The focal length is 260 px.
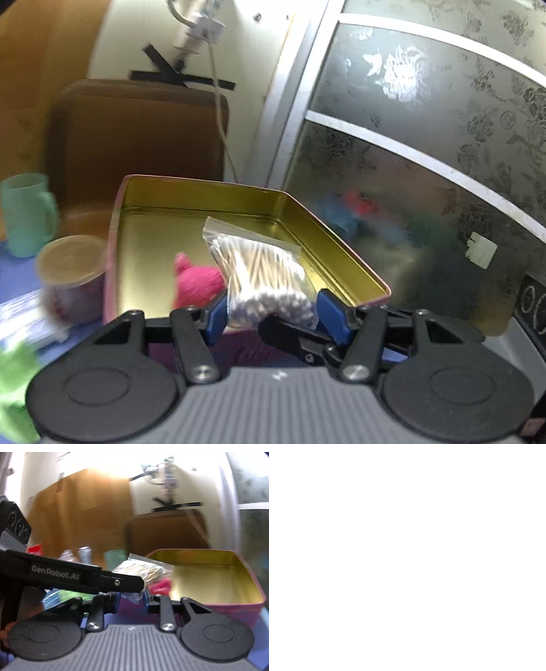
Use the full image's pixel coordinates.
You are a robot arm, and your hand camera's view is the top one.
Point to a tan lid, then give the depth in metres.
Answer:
(71, 275), 0.173 metres

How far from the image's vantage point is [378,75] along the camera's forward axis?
0.45 meters

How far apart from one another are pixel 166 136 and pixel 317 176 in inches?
13.27

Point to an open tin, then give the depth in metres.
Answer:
(328, 240), 0.392 metres

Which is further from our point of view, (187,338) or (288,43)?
(288,43)

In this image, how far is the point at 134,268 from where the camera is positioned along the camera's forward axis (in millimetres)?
277

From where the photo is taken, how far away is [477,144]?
0.34 meters

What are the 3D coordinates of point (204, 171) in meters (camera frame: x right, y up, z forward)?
(-0.142, 0.104, 0.516)

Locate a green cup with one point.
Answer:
(25, 216)

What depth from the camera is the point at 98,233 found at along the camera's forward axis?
1.063 feet

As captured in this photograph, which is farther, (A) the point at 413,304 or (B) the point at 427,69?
(A) the point at 413,304

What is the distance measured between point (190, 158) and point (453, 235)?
522 mm

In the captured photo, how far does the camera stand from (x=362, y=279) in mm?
318

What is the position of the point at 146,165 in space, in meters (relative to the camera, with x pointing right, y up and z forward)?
(-0.221, 0.101, 0.410)

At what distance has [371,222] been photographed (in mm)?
508

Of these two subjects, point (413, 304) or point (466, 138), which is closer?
point (466, 138)

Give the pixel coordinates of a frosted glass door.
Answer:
(429, 152)

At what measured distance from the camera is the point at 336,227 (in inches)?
22.24

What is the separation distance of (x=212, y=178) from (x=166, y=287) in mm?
318

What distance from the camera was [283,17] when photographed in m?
0.48

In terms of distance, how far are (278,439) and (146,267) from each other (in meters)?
0.30
